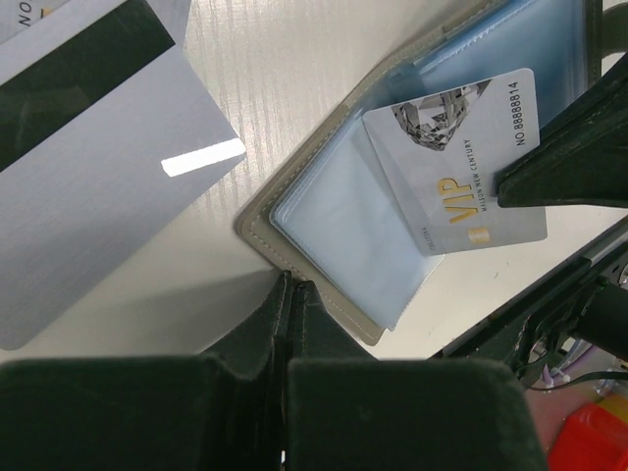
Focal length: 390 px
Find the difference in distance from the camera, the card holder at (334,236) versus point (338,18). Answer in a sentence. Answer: The card holder at (334,236) sits 2.6cm further back.
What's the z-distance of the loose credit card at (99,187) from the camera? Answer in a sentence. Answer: The depth is 10.1cm.
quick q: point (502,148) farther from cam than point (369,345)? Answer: No.
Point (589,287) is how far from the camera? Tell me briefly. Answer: 36.8cm, roughly.
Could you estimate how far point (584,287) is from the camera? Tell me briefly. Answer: Looks like 36.3cm.
